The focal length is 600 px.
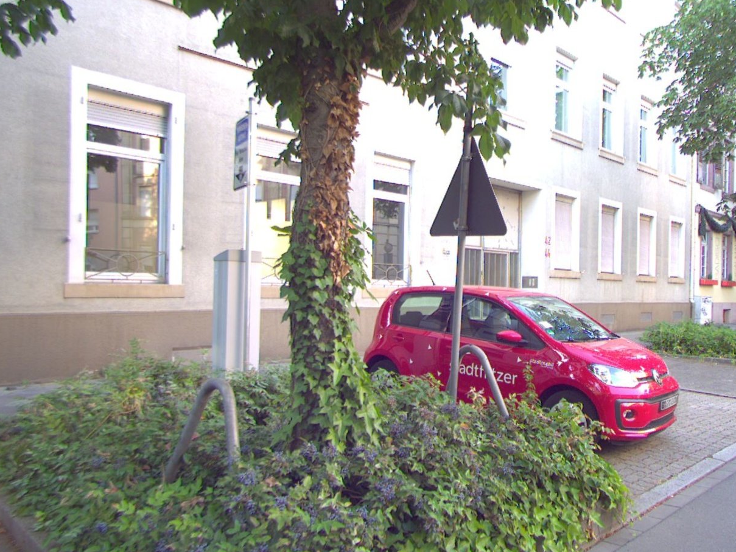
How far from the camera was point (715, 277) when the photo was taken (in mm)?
22087

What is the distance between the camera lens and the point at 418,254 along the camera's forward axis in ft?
39.4

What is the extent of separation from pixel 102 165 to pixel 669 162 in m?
17.2

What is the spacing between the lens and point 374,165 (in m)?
11.4

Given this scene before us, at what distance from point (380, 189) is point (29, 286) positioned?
7.91 metres

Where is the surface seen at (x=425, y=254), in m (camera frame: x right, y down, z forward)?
(1.17, -0.42, 12.12)

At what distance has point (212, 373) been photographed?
234 inches

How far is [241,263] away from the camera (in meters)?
36.3

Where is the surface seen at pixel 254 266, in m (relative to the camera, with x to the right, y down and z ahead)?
(-6.48, -0.55, 36.04)

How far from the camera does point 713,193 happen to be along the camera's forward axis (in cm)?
2256

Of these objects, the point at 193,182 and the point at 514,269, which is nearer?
the point at 193,182

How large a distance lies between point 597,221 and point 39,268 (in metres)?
13.7

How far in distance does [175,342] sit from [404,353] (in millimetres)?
3671

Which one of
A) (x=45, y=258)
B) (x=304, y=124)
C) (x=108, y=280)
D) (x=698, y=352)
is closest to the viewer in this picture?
(x=304, y=124)

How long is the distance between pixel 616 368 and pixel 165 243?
6419mm

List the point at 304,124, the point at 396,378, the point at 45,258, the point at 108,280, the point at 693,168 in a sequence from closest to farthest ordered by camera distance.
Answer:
1. the point at 304,124
2. the point at 396,378
3. the point at 45,258
4. the point at 108,280
5. the point at 693,168

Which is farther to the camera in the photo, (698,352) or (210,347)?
(698,352)

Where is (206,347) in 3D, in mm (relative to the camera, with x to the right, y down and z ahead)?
(-1534, 669, 6024)

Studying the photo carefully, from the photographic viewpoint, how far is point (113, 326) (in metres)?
8.30

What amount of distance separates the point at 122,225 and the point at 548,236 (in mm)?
10119

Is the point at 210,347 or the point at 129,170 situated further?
the point at 129,170

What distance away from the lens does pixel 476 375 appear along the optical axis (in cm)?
606

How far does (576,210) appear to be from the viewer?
15.9m
